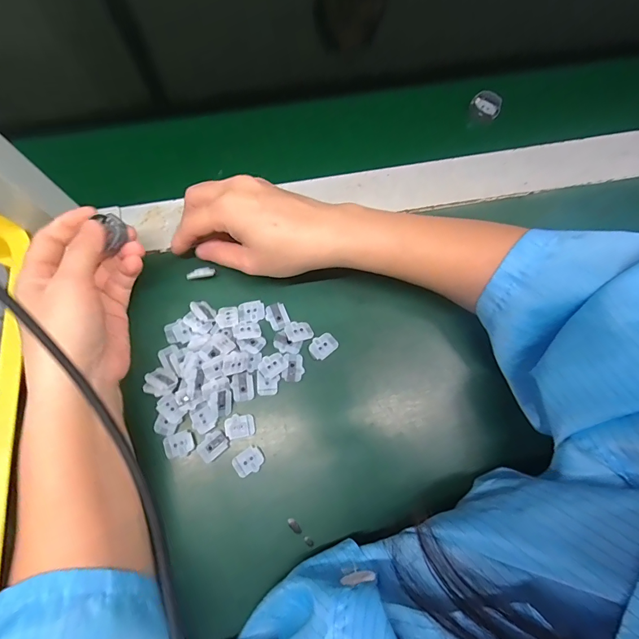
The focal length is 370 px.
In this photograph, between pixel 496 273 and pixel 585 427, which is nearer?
pixel 585 427

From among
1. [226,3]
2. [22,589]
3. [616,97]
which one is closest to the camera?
[22,589]

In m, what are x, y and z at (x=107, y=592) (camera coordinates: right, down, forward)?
(-0.113, 0.146, 0.196)

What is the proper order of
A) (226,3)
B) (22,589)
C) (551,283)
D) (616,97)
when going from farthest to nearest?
1. (226,3)
2. (616,97)
3. (551,283)
4. (22,589)

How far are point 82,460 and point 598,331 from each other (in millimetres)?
303

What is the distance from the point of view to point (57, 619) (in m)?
0.179

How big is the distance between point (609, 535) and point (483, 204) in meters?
0.266

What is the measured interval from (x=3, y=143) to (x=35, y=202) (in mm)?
41

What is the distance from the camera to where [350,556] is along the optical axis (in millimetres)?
228

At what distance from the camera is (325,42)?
1014 mm

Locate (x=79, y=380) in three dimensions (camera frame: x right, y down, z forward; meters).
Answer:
(-0.121, 0.031, 0.184)

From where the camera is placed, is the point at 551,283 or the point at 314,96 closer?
the point at 551,283

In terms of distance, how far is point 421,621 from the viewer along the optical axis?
17.5cm

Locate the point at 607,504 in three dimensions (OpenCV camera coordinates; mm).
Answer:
(127, 82, 162)

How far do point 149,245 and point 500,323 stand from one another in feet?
0.944

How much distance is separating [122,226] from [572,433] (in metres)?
0.319

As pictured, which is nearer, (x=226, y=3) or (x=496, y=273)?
(x=496, y=273)

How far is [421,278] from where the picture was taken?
0.860 feet

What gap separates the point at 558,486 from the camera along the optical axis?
18.2cm

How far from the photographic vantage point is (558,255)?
0.771ft

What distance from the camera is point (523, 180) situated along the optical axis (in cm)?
34.0

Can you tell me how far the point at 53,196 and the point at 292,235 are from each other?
19.1cm

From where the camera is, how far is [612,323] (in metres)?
0.203
